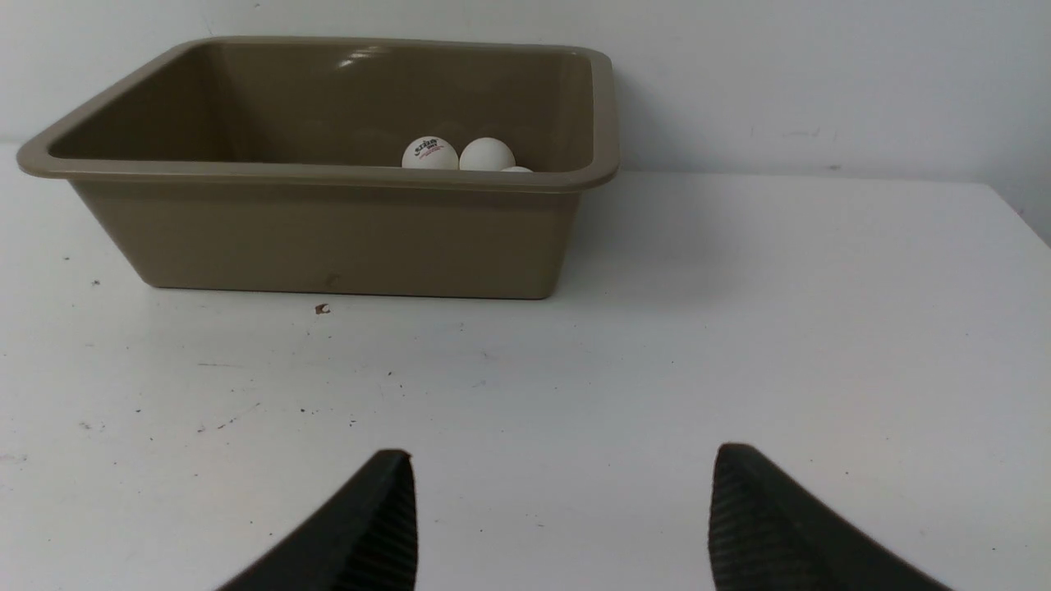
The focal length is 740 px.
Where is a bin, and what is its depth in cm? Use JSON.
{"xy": [328, 238], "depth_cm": 39.4}
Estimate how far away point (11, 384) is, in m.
0.37
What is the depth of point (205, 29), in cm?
55.1
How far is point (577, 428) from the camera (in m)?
0.35
